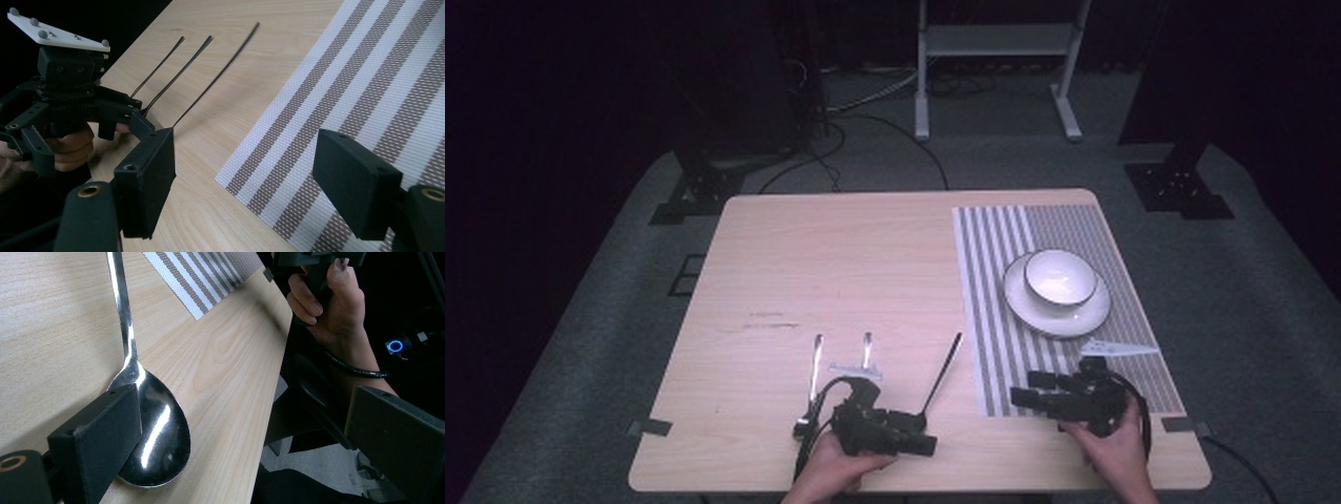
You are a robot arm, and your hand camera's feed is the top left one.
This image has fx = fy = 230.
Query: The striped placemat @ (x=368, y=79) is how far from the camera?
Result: 15.0 centimetres
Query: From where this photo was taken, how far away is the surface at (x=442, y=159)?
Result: 10.6 centimetres
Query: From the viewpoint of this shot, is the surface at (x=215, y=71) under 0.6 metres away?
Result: Yes
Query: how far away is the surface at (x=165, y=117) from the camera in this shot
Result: 27.1 centimetres
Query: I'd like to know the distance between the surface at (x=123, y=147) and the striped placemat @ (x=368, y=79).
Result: 26.5 centimetres
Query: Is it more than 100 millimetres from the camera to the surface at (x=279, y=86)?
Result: Yes
